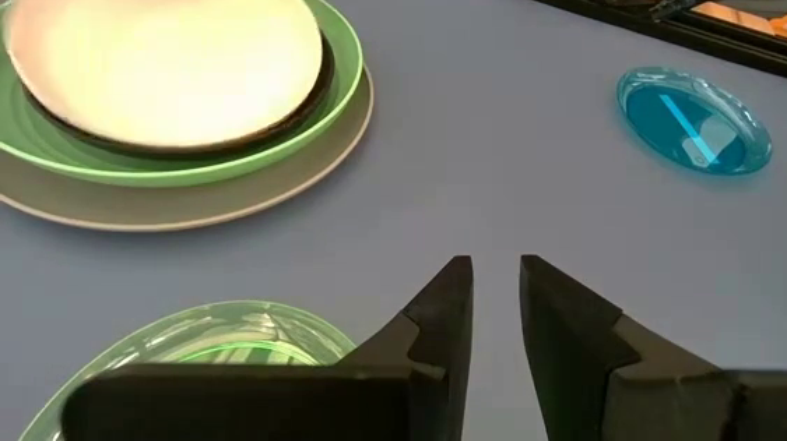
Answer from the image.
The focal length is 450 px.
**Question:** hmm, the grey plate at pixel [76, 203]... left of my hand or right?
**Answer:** Left!

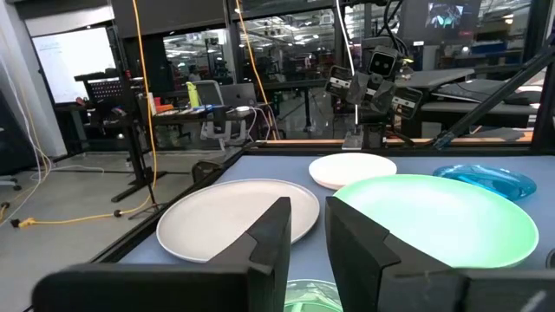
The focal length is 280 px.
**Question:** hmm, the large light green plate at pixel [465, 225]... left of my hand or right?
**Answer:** Right!

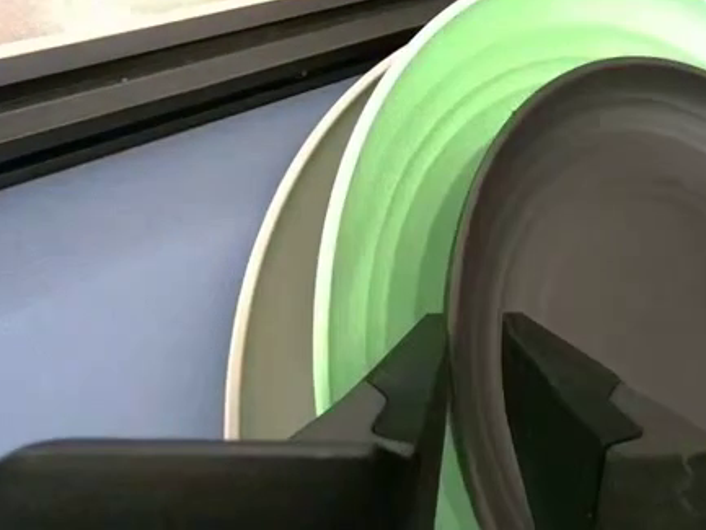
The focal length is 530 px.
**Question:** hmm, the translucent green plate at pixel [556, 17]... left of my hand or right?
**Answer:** Right!

